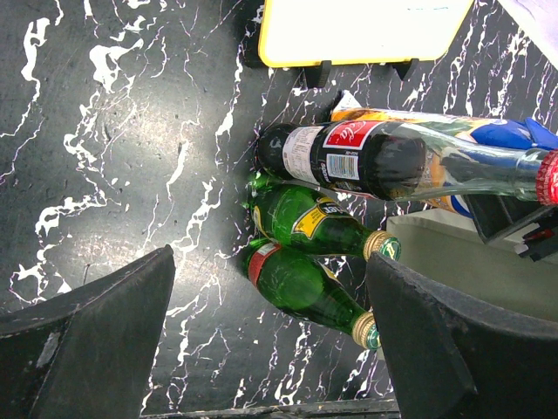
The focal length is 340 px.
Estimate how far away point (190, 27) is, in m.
0.330
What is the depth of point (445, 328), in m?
0.077
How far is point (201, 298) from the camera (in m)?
0.394
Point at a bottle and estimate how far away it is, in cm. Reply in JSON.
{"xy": [299, 285], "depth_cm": 32.7}
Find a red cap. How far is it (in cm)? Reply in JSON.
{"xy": [547, 176], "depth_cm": 16.3}
